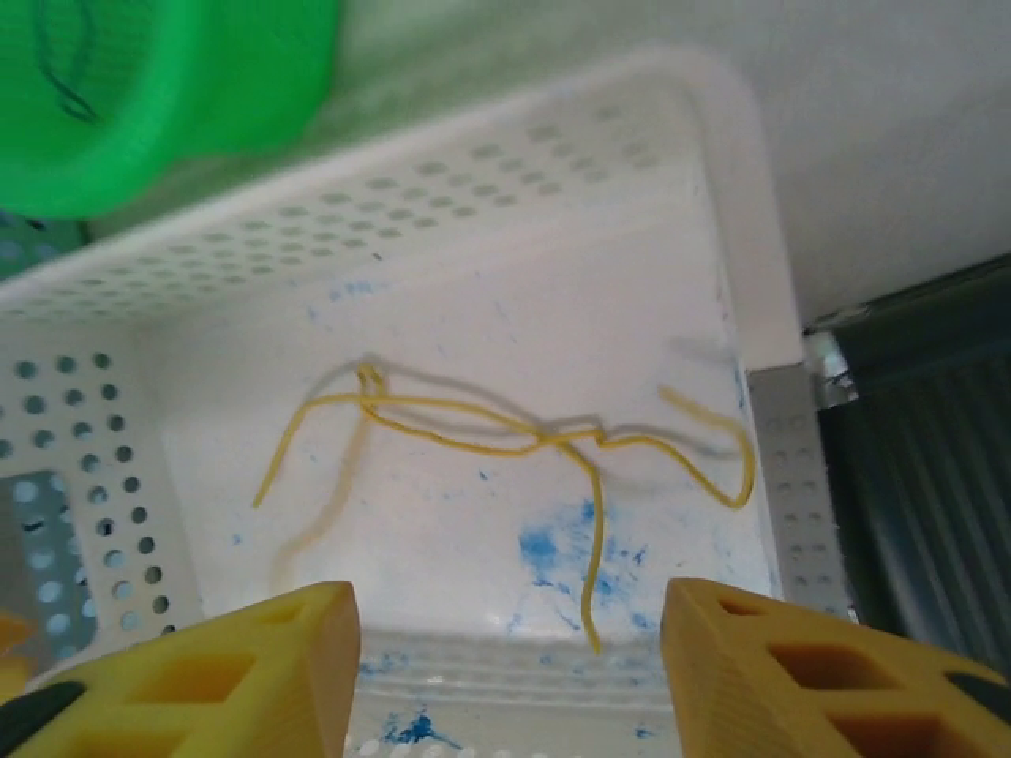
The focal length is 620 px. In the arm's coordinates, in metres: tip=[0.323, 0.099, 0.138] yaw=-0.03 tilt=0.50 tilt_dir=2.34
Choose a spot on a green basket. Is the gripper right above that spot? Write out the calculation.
Green basket: pixel (114, 125)
Spot straight below the gripper: (644, 443)
Error right in the picture ~ -0.121 m
Error up in the picture ~ 0.094 m
Picture right, in the arm's axes = (cos(yaw), sin(yaw)) = (cos(-0.03), sin(-0.03)) = (1.000, -0.030)
Picture up, in the arm's axes = (-sin(yaw), cos(yaw)) = (0.030, 1.000)
Move = error right * picture right + error up * picture up = -0.121 * (1.000, -0.030) + 0.094 * (0.030, 1.000) = (-0.118, 0.098) m
Goal = tip + move = (0.323, 0.099) + (-0.118, 0.098) = (0.205, 0.197) m
Distance to move = sqrt((-0.118)**2 + 0.098**2) = 0.153 m
Lined up (within 0.02 m)? 0.153 >= 0.02, so no
